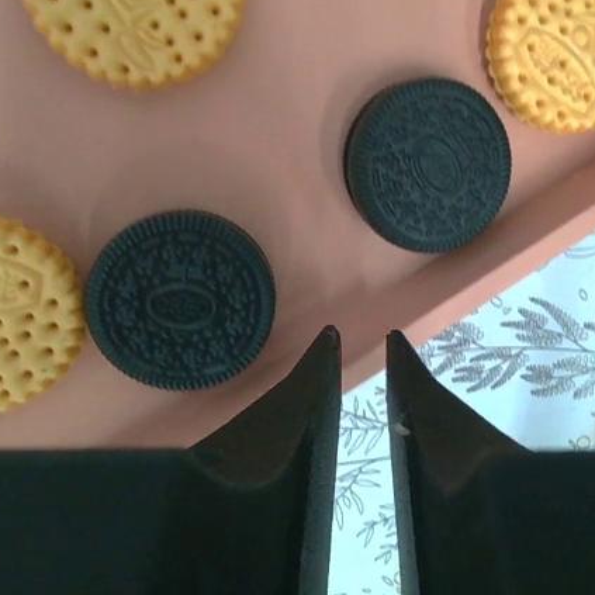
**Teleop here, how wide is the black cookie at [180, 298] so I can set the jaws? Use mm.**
About 47 mm, judging by the image.

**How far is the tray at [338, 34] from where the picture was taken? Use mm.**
Maybe 162 mm.

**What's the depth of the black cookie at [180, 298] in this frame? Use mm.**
156 mm, roughly.

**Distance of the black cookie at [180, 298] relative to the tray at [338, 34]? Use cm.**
About 8.2 cm.

